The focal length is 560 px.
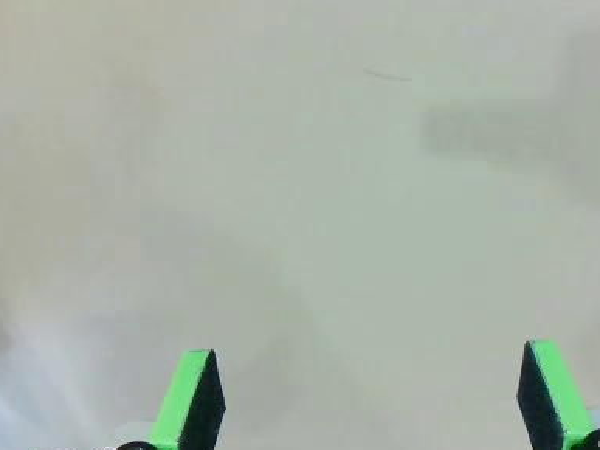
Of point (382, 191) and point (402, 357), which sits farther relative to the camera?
point (402, 357)

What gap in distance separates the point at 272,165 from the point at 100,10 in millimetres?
183

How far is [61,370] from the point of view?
1.715 ft

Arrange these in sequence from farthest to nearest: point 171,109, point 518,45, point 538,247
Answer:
point 171,109
point 538,247
point 518,45

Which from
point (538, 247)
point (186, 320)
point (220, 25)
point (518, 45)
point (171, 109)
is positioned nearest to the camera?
point (518, 45)

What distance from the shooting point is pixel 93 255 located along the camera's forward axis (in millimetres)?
457

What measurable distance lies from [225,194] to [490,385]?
226 millimetres

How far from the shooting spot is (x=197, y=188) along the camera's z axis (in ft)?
1.310

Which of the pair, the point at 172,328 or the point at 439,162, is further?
the point at 172,328

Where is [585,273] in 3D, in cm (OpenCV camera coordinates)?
(17.5, 3.2, 31.7)

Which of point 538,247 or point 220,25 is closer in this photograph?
point 538,247

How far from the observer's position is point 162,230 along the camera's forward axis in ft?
1.386

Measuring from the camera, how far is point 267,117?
36.4 cm

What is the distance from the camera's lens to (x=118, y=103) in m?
0.405

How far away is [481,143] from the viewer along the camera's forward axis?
0.319 m

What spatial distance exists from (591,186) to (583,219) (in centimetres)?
2.1

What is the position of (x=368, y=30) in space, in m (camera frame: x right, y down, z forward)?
(0.040, -0.117, 0.324)

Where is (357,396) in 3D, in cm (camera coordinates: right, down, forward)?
(4.0, 12.7, 40.2)

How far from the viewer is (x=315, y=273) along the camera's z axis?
38.4cm

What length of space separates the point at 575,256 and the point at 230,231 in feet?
0.768

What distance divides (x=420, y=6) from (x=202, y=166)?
0.605ft

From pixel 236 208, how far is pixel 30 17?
0.248 meters

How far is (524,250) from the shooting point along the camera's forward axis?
1.073 ft
